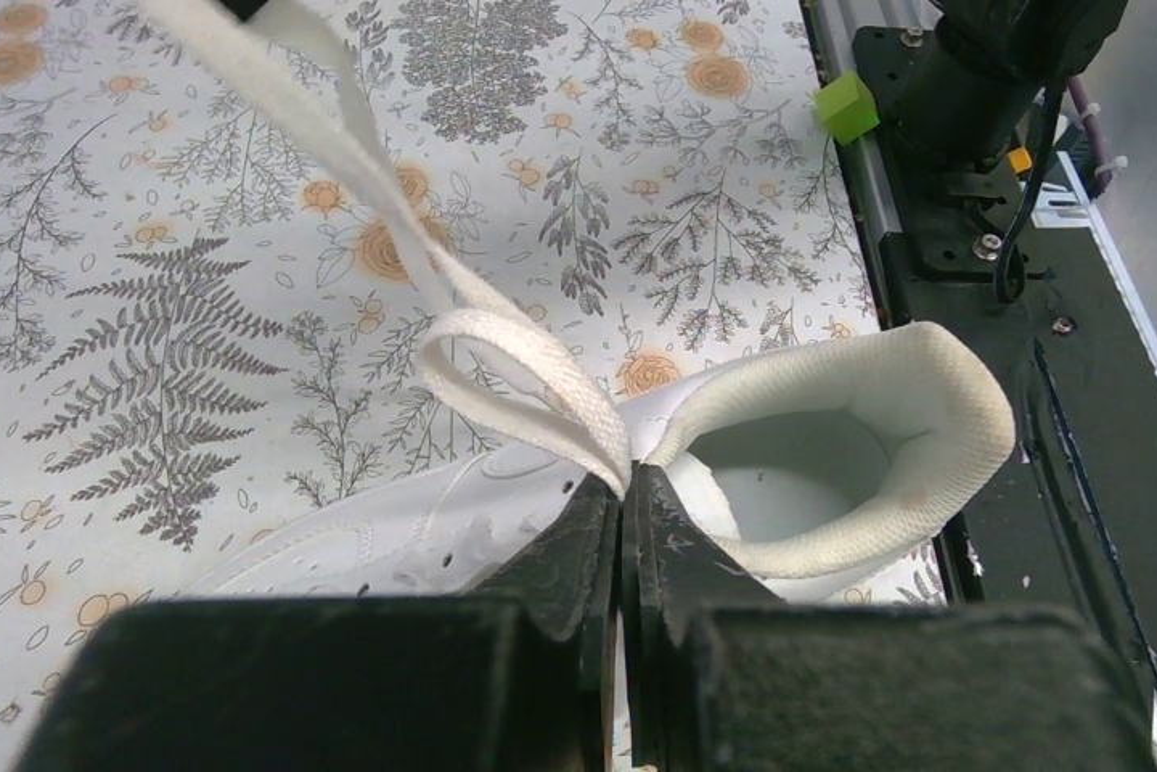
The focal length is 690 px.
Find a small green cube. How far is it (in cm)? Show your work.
Pixel: (849, 113)
Opposite edges: (830, 84), (863, 134)
Apparent span = sqrt((863 - 830)**2 + (134 - 84)**2) = 60 px
Actual span ~ 3.5 cm
Depth = focal length * actual span / apparent span = 690 * 3.5 / 60 = 40.2 cm
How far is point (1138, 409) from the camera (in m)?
0.32
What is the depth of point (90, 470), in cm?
27.6
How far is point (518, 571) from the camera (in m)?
0.09
